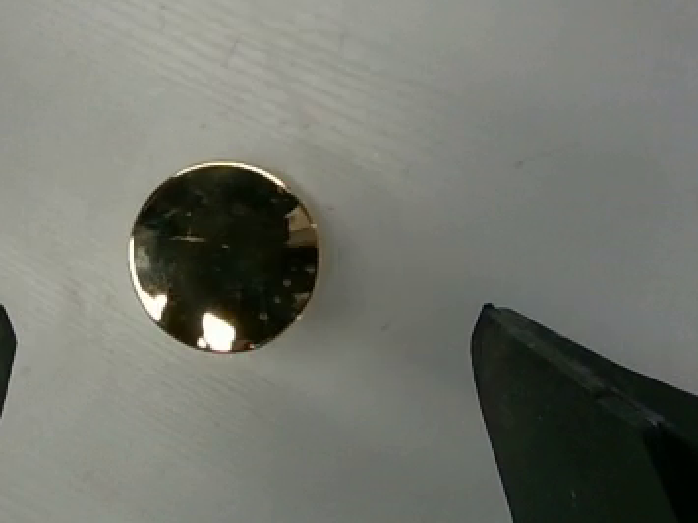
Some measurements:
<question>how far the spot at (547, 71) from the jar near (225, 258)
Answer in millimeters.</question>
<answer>120 millimetres</answer>
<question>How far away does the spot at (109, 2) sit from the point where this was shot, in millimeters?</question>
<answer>249 millimetres</answer>
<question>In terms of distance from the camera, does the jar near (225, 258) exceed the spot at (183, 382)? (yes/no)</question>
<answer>no</answer>
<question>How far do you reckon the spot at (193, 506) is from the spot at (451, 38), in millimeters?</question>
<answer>180 millimetres</answer>
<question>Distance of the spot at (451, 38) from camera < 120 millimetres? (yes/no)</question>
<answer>no</answer>
